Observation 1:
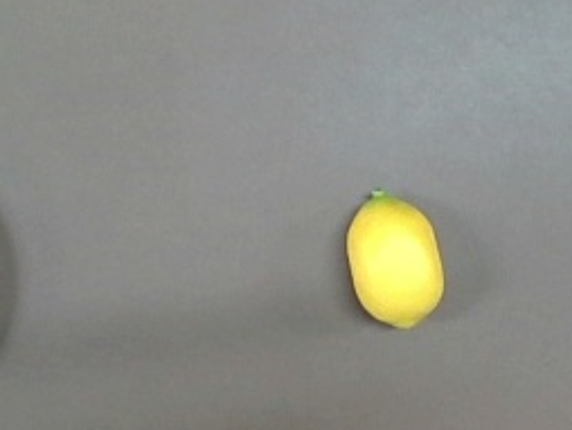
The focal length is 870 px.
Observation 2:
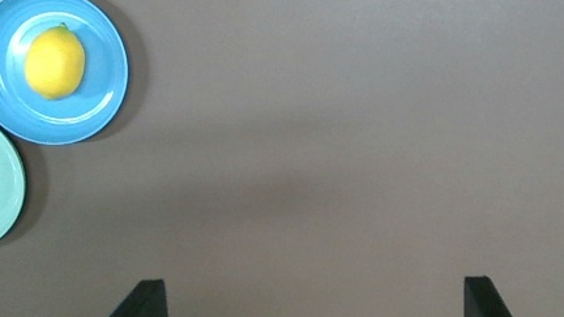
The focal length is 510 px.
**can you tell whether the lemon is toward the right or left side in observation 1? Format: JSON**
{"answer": "right"}

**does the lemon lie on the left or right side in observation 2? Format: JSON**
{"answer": "left"}

